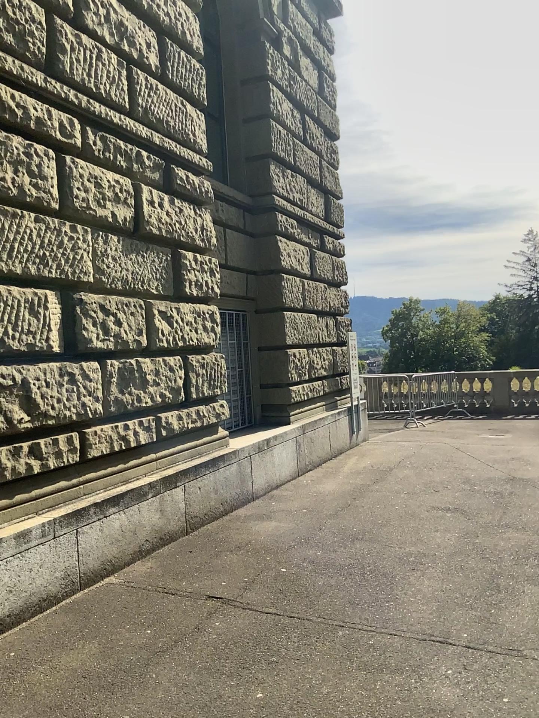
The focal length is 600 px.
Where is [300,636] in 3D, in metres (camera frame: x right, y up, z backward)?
(0.18, -1.56, -3.28)

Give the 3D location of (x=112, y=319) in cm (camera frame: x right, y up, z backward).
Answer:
(-124, 25, -476)

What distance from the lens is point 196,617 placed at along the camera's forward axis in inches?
139

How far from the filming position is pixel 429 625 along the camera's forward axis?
132 inches

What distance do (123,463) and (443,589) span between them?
100 inches

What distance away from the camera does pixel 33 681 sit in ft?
9.51

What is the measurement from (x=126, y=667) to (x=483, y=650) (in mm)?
1815

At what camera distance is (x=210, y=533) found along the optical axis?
499 centimetres

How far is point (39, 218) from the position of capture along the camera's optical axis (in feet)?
13.4

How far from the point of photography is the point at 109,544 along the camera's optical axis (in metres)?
4.27

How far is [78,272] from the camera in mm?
4434

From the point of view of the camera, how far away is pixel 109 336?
4715 mm

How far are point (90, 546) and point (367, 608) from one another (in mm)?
1904

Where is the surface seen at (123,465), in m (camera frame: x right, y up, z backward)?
(-1.15, -0.91, -4.76)

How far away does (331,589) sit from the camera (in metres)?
3.85

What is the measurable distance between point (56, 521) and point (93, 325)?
1460 millimetres

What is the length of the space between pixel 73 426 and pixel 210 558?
1403 millimetres
